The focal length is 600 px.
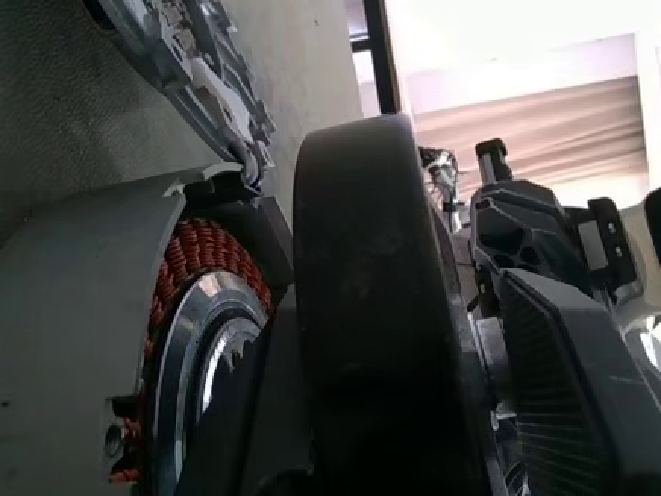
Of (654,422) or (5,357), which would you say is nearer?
(654,422)

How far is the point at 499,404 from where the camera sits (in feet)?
0.285

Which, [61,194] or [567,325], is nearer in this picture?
[567,325]

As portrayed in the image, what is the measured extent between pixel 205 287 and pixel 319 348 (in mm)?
59

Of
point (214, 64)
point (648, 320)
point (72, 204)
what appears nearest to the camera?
point (72, 204)

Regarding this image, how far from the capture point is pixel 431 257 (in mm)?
66

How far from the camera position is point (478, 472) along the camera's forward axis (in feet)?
0.199

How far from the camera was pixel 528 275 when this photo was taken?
0.302 feet

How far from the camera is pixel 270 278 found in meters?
0.168

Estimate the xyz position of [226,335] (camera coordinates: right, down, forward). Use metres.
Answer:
(-0.021, 0.018, 0.125)

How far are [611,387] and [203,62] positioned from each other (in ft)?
0.355

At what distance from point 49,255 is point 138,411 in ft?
0.097

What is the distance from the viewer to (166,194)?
10.5 cm

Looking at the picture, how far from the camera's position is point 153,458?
8.9 cm

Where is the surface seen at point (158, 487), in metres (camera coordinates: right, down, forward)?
(-0.025, 0.035, 0.089)

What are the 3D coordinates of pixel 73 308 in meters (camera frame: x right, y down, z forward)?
(-0.036, 0.009, 0.086)

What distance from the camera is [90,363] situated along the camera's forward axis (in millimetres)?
81

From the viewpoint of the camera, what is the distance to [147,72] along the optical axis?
0.121m

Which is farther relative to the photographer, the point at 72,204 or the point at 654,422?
the point at 72,204

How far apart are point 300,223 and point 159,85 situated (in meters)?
0.069

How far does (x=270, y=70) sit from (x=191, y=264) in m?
0.185

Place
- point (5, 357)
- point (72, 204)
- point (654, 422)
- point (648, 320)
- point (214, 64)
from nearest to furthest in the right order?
point (654, 422) < point (5, 357) < point (72, 204) < point (214, 64) < point (648, 320)

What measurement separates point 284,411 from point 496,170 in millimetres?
200
